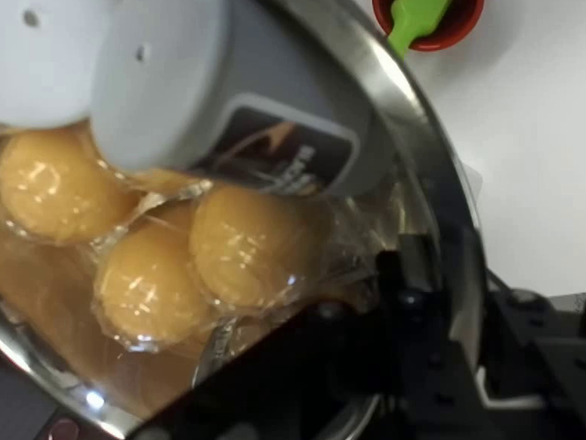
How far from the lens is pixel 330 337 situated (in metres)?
0.11

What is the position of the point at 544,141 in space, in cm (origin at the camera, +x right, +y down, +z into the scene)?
(25.9, -8.1, 55.8)

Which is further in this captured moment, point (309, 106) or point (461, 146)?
point (461, 146)

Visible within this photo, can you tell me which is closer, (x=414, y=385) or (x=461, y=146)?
(x=414, y=385)

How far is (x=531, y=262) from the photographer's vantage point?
26.13 inches

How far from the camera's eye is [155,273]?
20.2 centimetres

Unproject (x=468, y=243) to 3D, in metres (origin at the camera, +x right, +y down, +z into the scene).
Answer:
(0.043, 0.006, 0.133)

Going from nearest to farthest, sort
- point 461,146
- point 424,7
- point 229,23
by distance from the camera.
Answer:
point 229,23 < point 424,7 < point 461,146

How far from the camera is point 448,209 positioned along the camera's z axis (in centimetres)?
13.1

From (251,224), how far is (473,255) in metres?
0.07

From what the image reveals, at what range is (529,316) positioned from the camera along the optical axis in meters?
0.12

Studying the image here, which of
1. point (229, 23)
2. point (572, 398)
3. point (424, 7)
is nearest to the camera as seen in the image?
point (572, 398)

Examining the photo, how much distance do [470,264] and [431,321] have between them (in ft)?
0.07

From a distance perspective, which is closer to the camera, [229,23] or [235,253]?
[229,23]

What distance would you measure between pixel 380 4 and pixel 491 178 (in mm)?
251

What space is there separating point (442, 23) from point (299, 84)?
0.38 metres

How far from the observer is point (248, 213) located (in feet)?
0.60

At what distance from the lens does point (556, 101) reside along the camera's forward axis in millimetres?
527

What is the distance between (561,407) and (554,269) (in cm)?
63.1

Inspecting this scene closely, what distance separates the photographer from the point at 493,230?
657 millimetres

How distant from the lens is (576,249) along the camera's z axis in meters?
0.63

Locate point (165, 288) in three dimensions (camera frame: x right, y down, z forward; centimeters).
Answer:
(-4.5, 2.4, 20.2)

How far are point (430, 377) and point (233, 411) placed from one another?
3.3 cm
